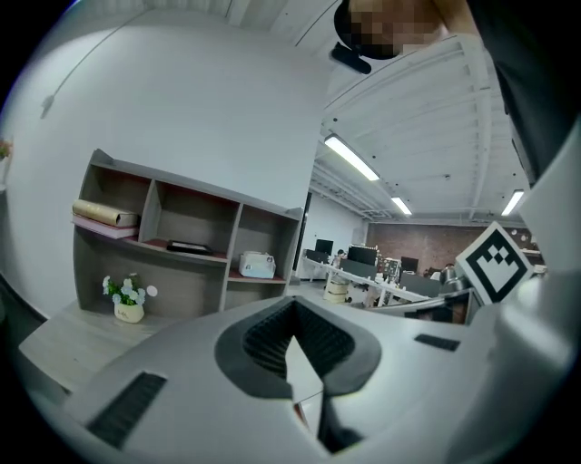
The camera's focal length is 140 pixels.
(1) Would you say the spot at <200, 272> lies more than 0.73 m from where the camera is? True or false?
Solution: false
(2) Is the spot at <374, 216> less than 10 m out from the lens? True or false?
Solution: true
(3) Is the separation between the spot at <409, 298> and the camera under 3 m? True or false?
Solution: true
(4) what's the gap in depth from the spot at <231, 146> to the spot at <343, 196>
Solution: ~3.72 m
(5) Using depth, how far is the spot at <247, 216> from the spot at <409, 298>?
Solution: ~2.20 m
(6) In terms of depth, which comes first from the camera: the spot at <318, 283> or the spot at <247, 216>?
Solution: the spot at <247, 216>
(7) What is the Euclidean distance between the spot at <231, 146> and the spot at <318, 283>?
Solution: ~4.21 m
